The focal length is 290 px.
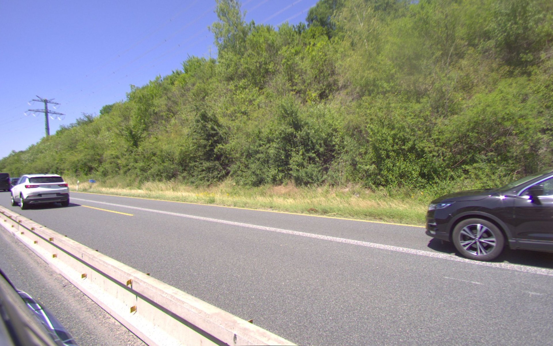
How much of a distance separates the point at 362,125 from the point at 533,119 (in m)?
5.70

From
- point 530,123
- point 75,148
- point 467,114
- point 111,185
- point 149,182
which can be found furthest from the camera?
point 75,148

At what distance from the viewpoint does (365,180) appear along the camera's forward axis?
512 inches

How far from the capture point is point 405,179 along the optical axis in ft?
38.3

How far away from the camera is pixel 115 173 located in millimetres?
31890

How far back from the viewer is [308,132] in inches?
571

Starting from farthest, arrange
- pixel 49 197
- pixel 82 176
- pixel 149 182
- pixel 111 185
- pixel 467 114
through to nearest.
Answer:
1. pixel 82 176
2. pixel 111 185
3. pixel 149 182
4. pixel 49 197
5. pixel 467 114

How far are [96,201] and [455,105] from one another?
19.6m

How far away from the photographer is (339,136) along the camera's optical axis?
581 inches

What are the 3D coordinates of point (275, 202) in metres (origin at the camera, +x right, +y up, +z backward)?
(0.16, -1.38, -13.61)

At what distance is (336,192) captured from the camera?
12378mm

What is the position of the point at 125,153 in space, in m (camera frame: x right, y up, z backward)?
(-15.75, 1.94, -30.86)

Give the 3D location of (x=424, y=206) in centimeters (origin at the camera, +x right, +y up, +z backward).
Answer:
(514, -114, -971)

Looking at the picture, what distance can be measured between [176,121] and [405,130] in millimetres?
26650

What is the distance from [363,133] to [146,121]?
1183 inches

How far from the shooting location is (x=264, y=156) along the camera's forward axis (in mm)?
16414

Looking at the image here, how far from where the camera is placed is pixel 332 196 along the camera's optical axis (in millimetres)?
12156

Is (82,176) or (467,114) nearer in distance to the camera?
(467,114)

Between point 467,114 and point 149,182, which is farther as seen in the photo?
point 149,182

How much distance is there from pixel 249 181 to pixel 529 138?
1301cm

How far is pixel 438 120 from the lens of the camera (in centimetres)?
1100

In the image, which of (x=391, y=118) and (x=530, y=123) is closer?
(x=530, y=123)

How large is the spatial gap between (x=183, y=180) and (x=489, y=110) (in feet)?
63.8
